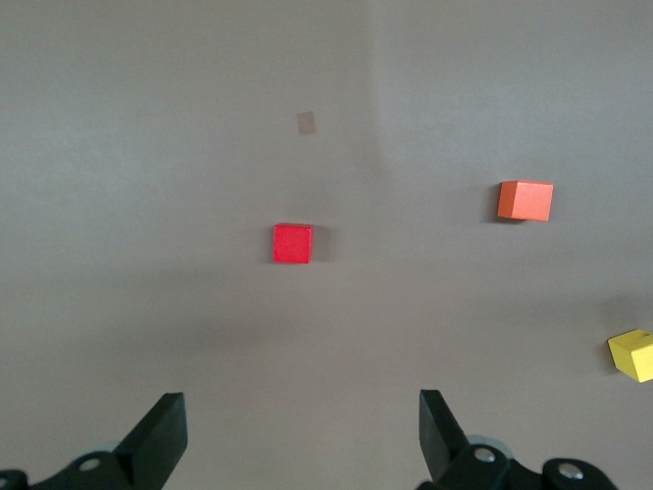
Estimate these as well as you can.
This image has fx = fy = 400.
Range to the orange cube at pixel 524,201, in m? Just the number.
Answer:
0.511
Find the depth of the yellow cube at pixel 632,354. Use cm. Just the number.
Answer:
53.6
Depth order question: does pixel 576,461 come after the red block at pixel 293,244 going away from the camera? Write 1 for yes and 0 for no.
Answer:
0
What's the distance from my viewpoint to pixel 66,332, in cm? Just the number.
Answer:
58.2
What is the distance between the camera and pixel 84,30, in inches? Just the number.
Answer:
20.8
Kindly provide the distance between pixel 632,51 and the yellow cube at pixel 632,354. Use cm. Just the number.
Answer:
41.1
